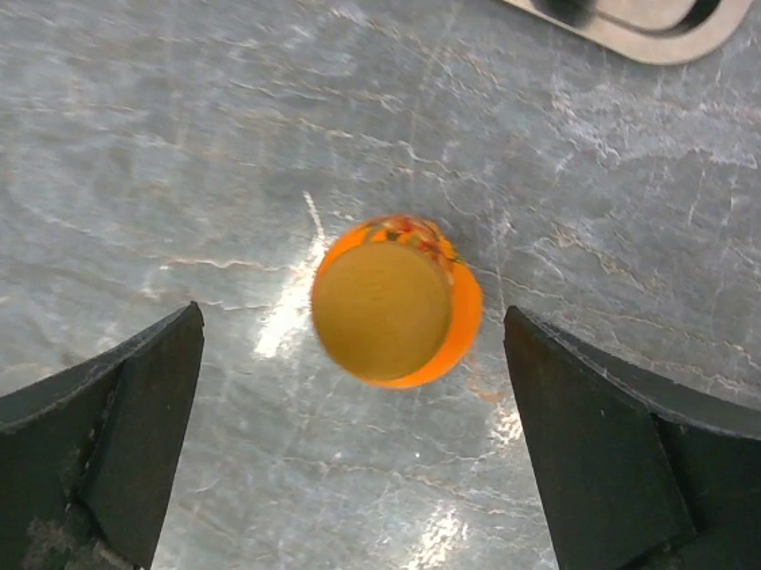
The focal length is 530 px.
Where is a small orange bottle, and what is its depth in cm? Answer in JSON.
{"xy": [397, 299], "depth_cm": 14.6}
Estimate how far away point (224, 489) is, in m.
0.272
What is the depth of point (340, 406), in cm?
26.5
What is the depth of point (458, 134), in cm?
26.4
